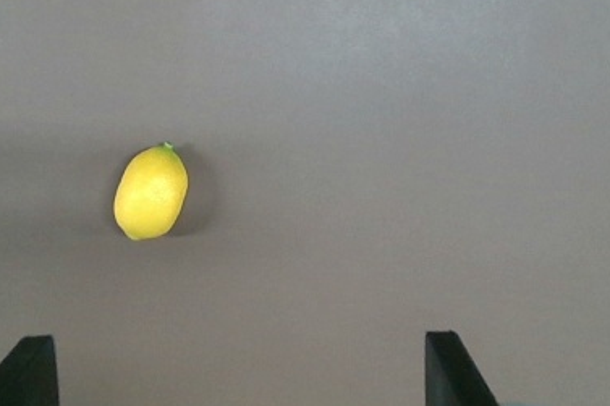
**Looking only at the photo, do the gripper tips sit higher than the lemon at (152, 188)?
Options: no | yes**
no

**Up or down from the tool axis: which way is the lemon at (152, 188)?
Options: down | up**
down

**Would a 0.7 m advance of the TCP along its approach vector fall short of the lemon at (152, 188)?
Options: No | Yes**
No

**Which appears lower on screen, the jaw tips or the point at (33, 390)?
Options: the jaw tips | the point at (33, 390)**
the point at (33, 390)

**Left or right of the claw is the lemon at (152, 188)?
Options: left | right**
left

